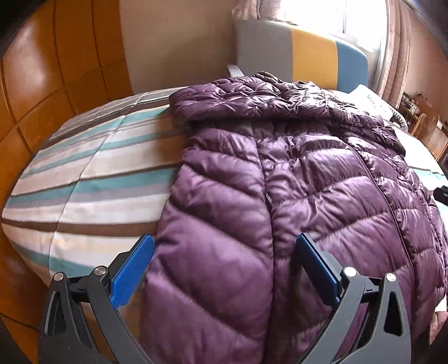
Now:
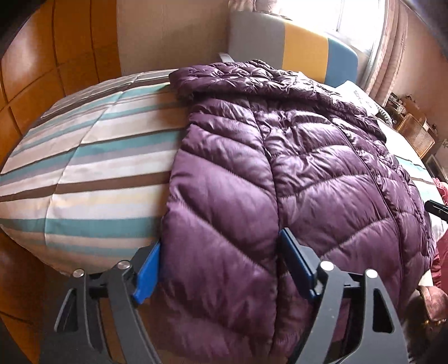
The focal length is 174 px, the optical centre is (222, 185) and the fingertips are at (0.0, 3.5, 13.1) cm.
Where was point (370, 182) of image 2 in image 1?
[388, 222]
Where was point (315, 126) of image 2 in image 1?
[327, 154]
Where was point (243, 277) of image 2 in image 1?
[224, 346]
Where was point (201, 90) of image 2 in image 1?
[198, 118]
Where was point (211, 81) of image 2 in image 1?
[208, 106]
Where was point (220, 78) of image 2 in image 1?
[220, 100]
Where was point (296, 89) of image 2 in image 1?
[306, 107]
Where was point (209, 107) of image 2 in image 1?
[205, 140]
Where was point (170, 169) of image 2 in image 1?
[158, 222]
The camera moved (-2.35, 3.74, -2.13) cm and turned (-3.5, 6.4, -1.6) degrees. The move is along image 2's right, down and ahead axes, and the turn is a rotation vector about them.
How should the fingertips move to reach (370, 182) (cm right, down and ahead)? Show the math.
Match in image 1: (388, 222)
Lens distortion: too large to triangulate
Estimated depth: about 14.5 cm
Right of the camera: about 17.1 cm
Down from the camera: about -0.4 cm
From the fingertips = (right, down, depth) - fingertips = (17.1, -0.4, 14.5) - (0.0, 3.5, 13.1) = (17.1, -3.9, 1.4) cm
Between the fingers? no
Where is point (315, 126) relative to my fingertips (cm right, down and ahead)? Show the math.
Match in image 1: (327, 154)
Lens distortion: too large to triangulate
Estimated depth: about 20.3 cm
Right of the camera: about 12.7 cm
Down from the camera: about -8.1 cm
From the fingertips = (right, down, depth) - fingertips = (12.7, -8.1, 20.3) - (0.0, 3.5, 13.1) = (12.7, -11.6, 7.2) cm
Between the fingers? no
